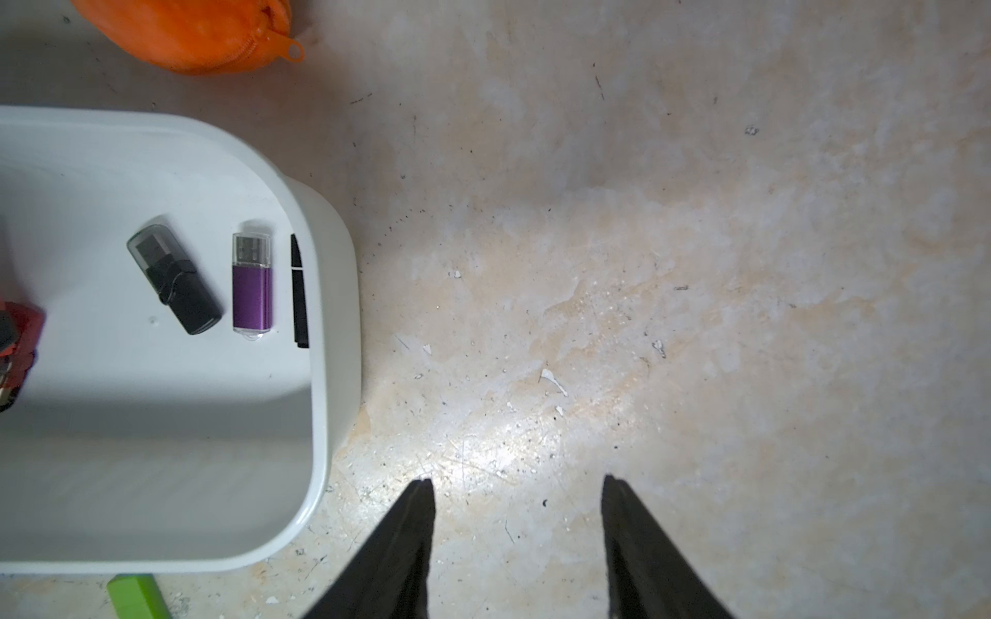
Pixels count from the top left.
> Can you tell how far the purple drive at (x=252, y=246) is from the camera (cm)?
18.1 centimetres
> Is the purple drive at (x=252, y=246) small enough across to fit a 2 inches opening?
Yes
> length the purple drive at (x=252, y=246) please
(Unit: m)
0.054 metres
